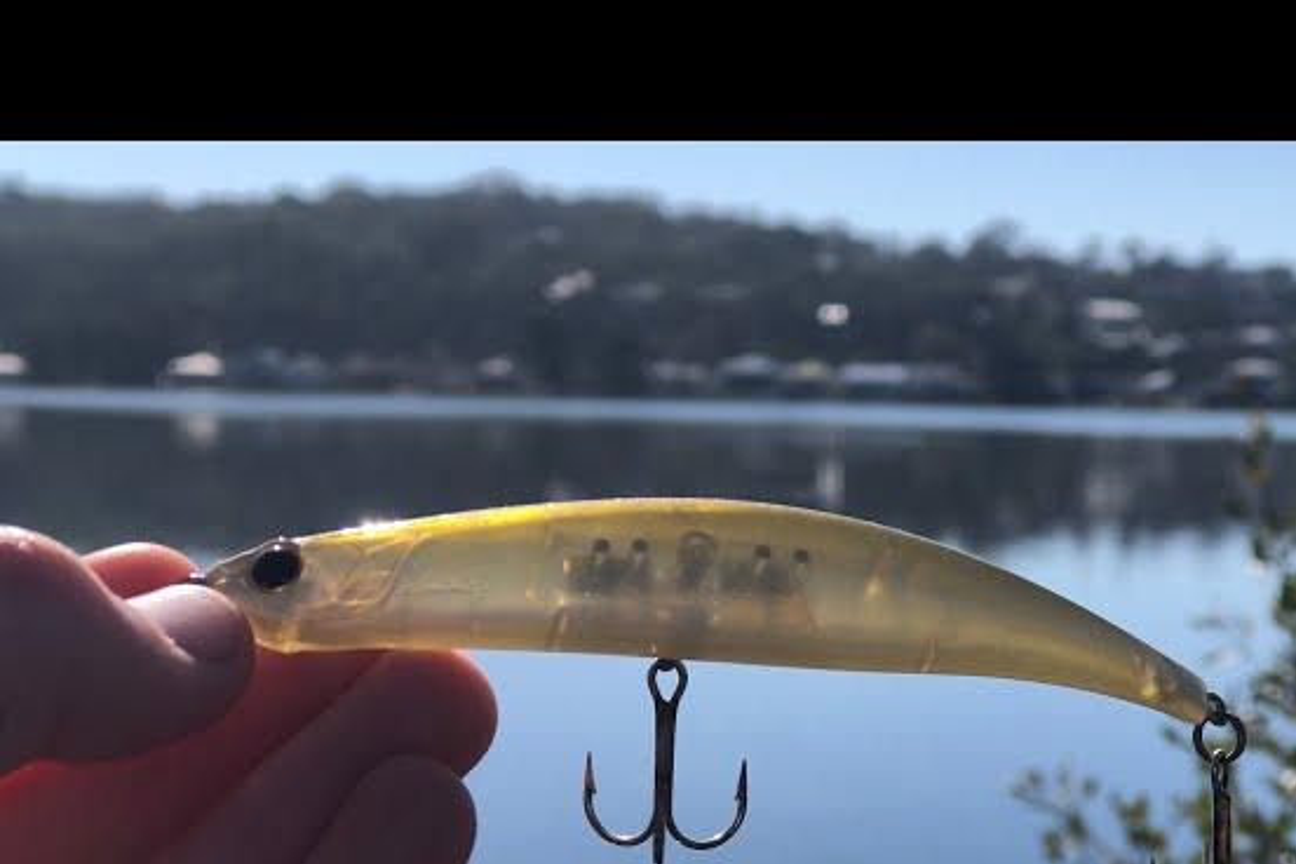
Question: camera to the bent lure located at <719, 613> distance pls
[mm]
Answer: 258 mm

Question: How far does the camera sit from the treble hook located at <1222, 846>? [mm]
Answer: 274 mm

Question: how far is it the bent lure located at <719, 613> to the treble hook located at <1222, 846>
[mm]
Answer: 60 mm

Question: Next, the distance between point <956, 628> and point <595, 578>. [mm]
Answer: 36 mm

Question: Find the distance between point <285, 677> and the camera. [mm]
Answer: 267 mm

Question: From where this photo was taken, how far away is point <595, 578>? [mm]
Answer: 257 mm

